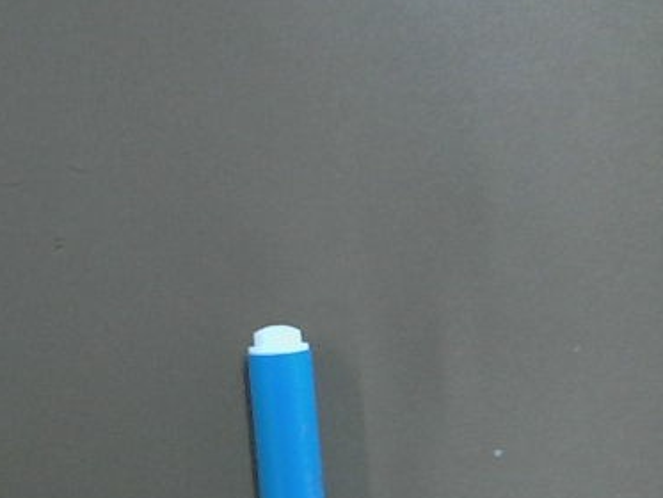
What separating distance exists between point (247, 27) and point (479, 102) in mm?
66

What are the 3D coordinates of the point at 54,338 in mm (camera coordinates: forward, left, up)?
(218, 75, -24)

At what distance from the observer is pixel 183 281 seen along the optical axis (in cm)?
21.9

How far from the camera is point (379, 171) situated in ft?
0.72

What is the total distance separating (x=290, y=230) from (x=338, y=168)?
2.1 centimetres

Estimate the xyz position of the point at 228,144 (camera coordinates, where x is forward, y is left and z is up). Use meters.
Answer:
(0.221, 0.028, 0.028)

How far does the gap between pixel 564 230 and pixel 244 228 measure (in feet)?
0.28

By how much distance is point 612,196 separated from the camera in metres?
0.22

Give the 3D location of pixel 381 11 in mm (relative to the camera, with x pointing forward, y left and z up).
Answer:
(223, -14, 65)

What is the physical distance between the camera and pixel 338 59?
0.22m

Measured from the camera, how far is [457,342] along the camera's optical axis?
21.8cm

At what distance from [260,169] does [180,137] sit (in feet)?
0.08

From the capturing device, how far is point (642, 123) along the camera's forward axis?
0.22 m

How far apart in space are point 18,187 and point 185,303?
56 millimetres

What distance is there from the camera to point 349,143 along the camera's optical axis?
0.22m

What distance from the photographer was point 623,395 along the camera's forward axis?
21.8 cm

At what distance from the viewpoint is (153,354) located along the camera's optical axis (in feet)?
0.71
